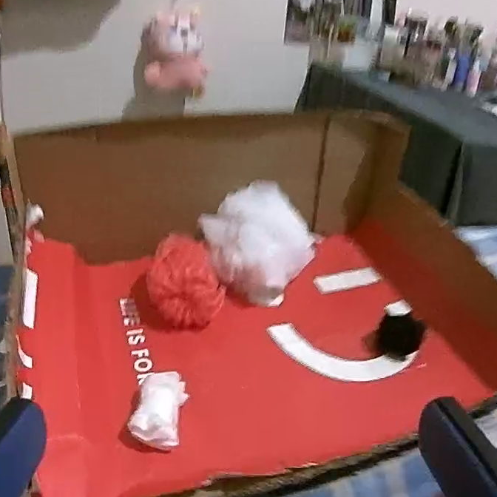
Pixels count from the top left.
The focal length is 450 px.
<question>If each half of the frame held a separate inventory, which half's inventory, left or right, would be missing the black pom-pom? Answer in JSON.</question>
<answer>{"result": "left"}</answer>
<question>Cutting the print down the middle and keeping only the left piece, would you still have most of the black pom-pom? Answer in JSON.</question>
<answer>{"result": "no"}</answer>
